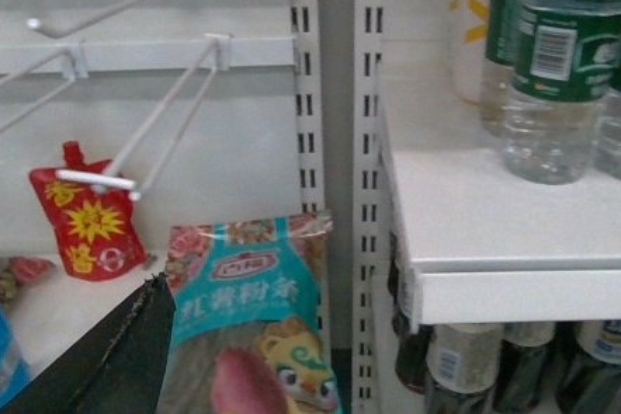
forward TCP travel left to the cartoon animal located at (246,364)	0.27 m
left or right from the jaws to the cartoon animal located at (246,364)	left
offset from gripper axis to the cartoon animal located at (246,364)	left 0.10 m; down 0.33 m
